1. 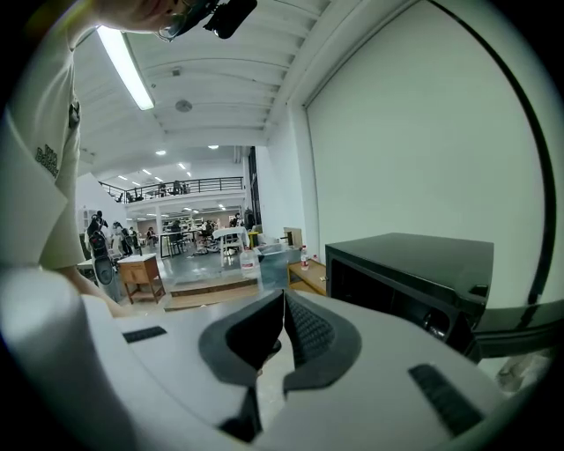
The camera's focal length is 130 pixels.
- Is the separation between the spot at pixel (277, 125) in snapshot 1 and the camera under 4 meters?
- Yes.
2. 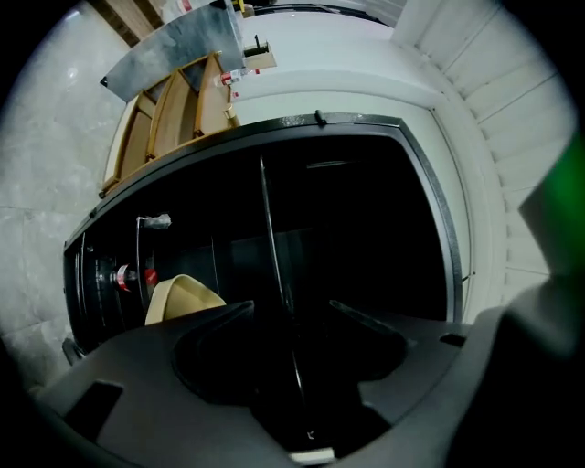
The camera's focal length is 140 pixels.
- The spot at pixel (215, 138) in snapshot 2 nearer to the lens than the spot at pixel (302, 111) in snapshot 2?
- Yes.
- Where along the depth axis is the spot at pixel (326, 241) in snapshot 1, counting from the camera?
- 1.42 meters.
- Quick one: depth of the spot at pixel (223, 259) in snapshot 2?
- 0.39 meters.
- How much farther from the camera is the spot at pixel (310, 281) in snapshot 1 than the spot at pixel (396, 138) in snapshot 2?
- 0.82 meters.
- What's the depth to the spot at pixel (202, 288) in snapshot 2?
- 0.21 meters.
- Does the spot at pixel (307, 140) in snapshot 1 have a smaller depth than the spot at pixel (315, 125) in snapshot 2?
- No.
